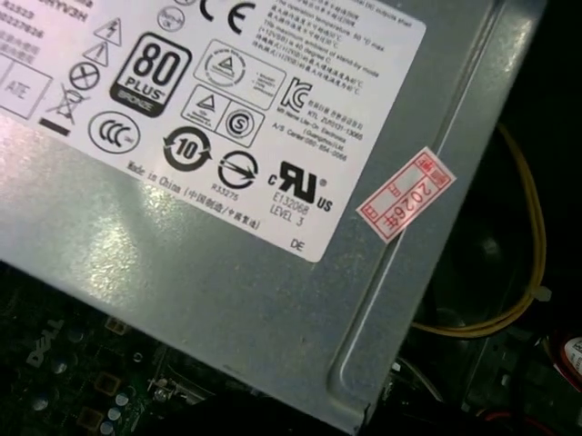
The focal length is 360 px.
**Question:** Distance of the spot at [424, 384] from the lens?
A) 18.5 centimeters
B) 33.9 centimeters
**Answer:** A)

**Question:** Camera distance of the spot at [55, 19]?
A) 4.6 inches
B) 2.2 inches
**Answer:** B)

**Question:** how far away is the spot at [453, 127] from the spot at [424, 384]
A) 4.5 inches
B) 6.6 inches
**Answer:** B)

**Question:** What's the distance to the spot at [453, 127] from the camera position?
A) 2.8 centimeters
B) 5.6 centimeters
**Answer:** B)

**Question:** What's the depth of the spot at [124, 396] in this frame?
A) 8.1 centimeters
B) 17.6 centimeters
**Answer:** B)

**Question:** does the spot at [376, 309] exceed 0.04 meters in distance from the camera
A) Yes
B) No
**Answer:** A)

